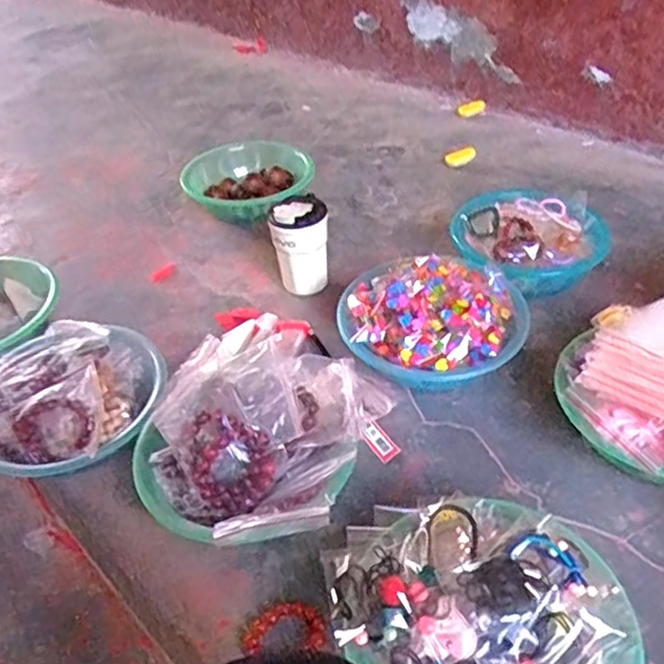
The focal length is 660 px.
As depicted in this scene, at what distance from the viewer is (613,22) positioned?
125.0 cm

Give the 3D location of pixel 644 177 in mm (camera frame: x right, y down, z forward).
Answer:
(592, -292, 1257)

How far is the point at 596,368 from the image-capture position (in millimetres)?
714

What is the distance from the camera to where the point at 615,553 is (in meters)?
0.670

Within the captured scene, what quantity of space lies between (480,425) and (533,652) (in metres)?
0.325

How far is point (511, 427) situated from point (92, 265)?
76.5 centimetres

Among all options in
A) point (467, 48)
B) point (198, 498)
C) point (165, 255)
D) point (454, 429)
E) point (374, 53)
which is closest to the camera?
point (198, 498)

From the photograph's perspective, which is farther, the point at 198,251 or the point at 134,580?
the point at 198,251

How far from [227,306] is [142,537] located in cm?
37.6

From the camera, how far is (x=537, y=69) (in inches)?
54.26

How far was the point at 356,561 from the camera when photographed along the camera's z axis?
603 millimetres

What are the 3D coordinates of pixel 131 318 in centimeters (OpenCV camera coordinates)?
(-32.1, -2.2, 106.6)

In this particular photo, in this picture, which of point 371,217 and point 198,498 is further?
point 371,217

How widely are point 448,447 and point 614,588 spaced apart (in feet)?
0.869

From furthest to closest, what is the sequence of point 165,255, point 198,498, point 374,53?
point 374,53 > point 165,255 > point 198,498

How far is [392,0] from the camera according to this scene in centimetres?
155.8

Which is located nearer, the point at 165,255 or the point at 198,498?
the point at 198,498

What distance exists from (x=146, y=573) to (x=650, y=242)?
3.098ft

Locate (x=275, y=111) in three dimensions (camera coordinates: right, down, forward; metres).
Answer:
(-0.130, -0.511, 1.537)

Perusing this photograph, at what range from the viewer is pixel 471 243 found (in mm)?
1003

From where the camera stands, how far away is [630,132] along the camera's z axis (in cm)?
131.8

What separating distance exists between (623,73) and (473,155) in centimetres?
31.8

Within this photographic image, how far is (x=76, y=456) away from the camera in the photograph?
75.5 cm
